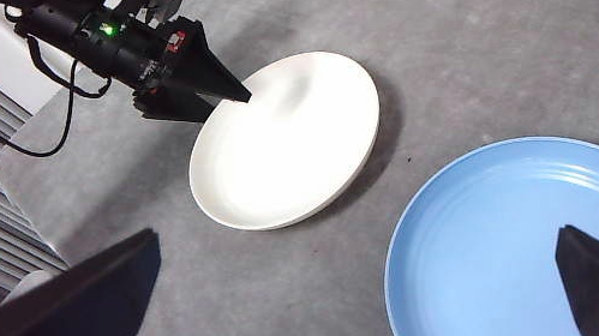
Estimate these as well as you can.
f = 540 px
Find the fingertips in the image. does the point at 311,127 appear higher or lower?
Higher.
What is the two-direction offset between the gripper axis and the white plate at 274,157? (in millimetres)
Left: 80 millimetres and down: 154 millimetres.
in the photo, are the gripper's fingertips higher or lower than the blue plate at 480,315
Higher.
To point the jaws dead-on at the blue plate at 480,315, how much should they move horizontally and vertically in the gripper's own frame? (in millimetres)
Right: 81 millimetres and down: 182 millimetres.
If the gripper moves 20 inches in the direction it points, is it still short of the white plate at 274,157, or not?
No.
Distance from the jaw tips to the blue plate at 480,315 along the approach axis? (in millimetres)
183 millimetres.
